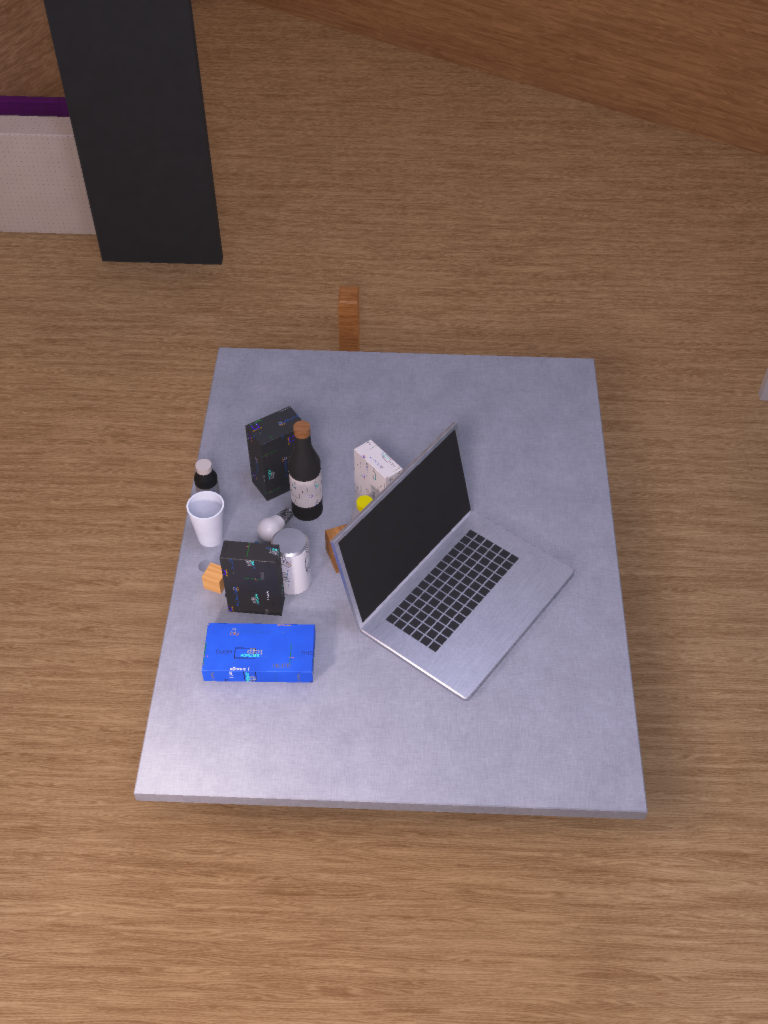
| more distant of the surface at (162,126) / the bottle located at (305,475) | the surface at (162,126) |
| the surface at (704,274) rearward offset from the box located at (259,652) | 1.88 m |
| the can located at (294,559) z-depth | 2.01 m |
| more distant: the surface at (361,120) or the cup located at (207,517) | the surface at (361,120) |
